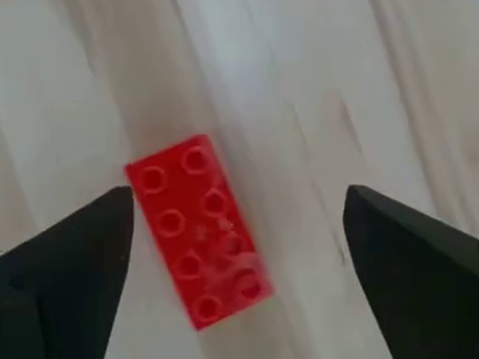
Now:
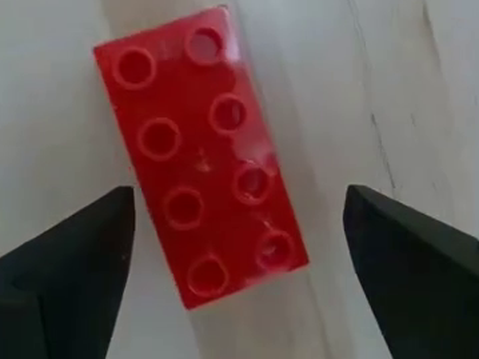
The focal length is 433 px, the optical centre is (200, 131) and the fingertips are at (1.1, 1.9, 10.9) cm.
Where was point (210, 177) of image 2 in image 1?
[204, 244]
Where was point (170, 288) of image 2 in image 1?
[182, 317]
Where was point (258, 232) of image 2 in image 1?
[237, 277]
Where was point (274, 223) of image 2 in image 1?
[247, 270]
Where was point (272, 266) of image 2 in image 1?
[250, 297]
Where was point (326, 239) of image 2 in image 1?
[285, 275]
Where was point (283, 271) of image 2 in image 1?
[257, 300]
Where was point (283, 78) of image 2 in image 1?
[251, 164]
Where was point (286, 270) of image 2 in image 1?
[259, 299]
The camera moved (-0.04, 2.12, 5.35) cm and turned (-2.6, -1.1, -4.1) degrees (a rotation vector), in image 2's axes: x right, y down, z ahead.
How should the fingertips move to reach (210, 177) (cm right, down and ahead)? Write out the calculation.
Same point in image 1: (204, 244)
Lens distortion: small
Corrected for the turn = (204, 244) rotated by (2.6, 1.1, 4.1) degrees = (205, 224)
Shift in y = 224 - 177 = 47 px
Pixels from centre = 224 - 131 = 93 px
Depth = (focal length * move down - pixels from centre * move ahead) / shift = (433 * 2.12 - 93 * 5.35) / 47 = (917.96 - 497.55) / 47 = 420.41 / 47 = 8.9 cm
Right of the camera = (x - centre x) * depth / focal length = (210 - 200) * 8.9 / 433 = 0.2 cm
Down from the camera = (y - centre y) * depth / focal length = (177 - 131) * 8.9 / 433 = 0.9 cm
Offset = (right, down, depth) - fingertips = (0.2, 0.9, 8.9) - (1.1, 1.9, 10.9) = (-0.9, -1.0, -2.0) cm
Between the fingers? maybe
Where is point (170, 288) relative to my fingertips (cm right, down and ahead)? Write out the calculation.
Same point in image 1: (182, 317)
Lens distortion: small
Corrected for the turn = (182, 317) rotated by (2.6, 1.1, 4.1) degrees = (178, 293)
Shift in x = 178 - 170 = 8 px, too small to triangulate
Depth ≈ 11.7 cm
Right of the camera = (x - centre x) * depth / focal length = (170 - 200) * 11.7 / 433 = -0.8 cm
Down from the camera = (y - centre y) * depth / focal length = (288 - 131) * 11.7 / 433 = 4.2 cm
Offset = (right, down, depth) - fingertips = (-0.8, 4.2, 11.7) - (1.1, 1.9, 10.9) = (-1.9, 2.3, 0.8) cm
Between the fingers? no
